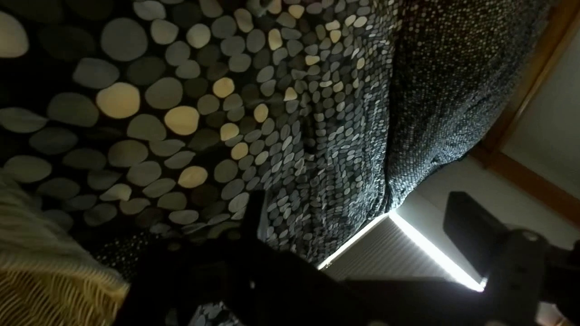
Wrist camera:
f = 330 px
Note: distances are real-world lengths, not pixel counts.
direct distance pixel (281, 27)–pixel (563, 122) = 46.2 inches
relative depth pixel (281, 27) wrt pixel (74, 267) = 10.7 inches
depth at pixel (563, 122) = 44.8 inches
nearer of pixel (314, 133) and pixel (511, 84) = pixel (314, 133)
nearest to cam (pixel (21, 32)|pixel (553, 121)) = pixel (21, 32)
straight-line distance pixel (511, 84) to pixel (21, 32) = 39.7 inches
